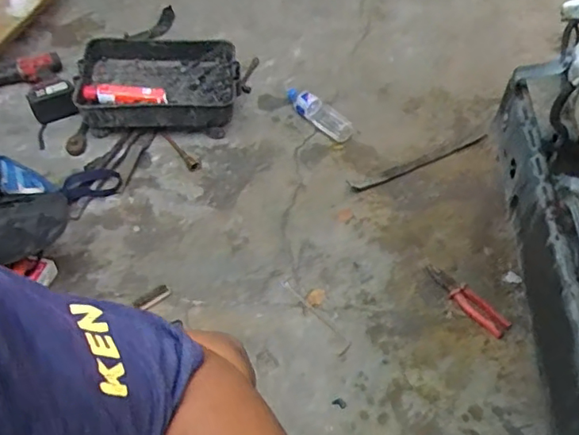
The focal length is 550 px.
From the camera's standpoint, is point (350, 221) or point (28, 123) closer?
point (350, 221)

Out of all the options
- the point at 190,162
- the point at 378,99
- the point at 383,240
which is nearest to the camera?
the point at 383,240

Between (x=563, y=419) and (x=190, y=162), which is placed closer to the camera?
(x=563, y=419)

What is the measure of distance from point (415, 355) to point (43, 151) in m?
0.987

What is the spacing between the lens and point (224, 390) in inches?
13.94

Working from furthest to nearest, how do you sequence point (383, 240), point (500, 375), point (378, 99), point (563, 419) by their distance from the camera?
point (378, 99) > point (383, 240) > point (500, 375) > point (563, 419)

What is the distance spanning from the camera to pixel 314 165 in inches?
53.34

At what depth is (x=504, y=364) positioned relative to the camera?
1045 mm

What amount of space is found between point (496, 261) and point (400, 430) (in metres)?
0.449

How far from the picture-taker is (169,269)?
1143mm

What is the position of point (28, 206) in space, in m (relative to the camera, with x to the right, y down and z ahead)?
(-0.491, -0.020, 1.041)

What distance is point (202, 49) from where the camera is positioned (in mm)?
1493

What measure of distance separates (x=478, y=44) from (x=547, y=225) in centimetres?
110.4

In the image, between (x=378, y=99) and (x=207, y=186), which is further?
(x=378, y=99)

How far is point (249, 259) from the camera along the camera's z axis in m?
1.169

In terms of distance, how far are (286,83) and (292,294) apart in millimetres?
712

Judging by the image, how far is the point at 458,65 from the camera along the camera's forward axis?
164.5 cm

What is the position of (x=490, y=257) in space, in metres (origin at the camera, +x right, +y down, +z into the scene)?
(0.438, 0.087, 1.208)

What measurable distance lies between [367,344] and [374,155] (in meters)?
0.506

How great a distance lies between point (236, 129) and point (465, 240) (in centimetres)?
63.3

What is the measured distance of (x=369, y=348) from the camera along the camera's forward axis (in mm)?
1051

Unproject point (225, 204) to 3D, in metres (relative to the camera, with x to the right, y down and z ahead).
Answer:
(-0.148, -0.030, 1.282)

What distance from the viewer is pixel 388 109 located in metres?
1.509
